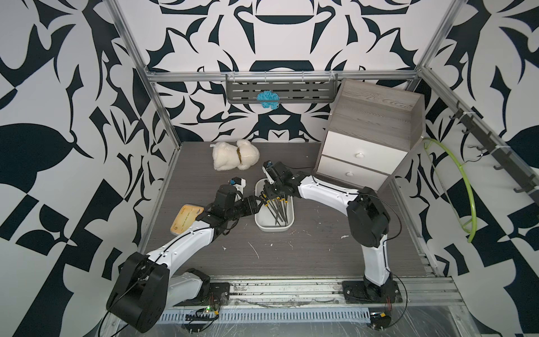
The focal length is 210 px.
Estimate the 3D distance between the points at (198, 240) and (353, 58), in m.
0.917
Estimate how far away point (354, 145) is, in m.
0.815
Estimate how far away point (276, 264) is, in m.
0.826
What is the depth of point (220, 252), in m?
0.854
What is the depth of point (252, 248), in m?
0.859
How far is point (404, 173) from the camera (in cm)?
103.4
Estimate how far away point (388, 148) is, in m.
0.793
